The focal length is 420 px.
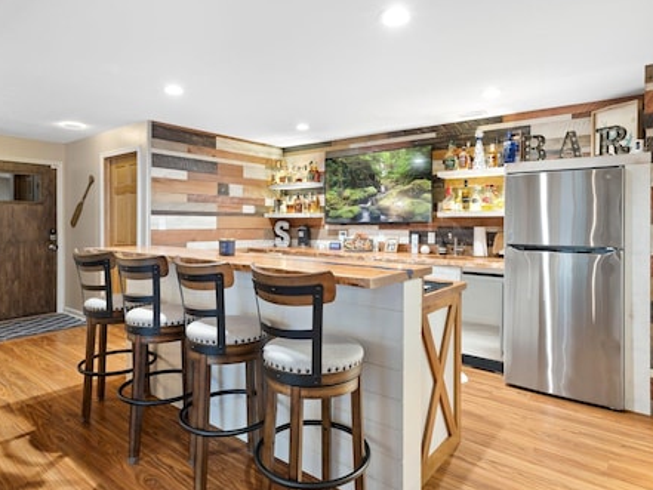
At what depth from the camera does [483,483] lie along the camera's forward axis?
213 cm

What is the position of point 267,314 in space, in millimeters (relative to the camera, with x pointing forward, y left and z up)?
(2305, 321, -373)

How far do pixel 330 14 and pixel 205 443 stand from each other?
2168 mm

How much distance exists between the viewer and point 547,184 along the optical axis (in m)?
3.07

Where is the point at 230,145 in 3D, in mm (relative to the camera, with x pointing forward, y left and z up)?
(5171, 1194, 1238)

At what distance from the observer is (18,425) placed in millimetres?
2626

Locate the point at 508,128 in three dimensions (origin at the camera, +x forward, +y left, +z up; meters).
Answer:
(4.05, -1.76, 1.14)

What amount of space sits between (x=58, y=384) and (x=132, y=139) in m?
2.52

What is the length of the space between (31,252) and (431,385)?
5487 millimetres

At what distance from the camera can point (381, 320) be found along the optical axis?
1.86m

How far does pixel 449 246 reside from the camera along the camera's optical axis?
4.47m

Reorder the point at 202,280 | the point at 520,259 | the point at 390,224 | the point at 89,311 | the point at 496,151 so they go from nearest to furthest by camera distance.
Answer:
the point at 202,280 < the point at 89,311 < the point at 520,259 < the point at 496,151 < the point at 390,224

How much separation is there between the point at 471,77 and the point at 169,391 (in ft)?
10.2

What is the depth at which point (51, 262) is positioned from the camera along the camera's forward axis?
18.4 ft

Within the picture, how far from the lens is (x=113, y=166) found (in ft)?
16.3

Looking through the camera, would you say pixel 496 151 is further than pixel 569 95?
Yes

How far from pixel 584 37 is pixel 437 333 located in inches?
74.4

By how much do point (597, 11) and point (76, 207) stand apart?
18.7 feet

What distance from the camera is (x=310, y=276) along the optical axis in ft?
5.03

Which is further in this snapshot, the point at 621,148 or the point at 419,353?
the point at 621,148

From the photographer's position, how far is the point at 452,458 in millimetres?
2354

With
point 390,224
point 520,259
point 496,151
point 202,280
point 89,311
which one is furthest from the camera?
point 390,224

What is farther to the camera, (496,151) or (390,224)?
(390,224)
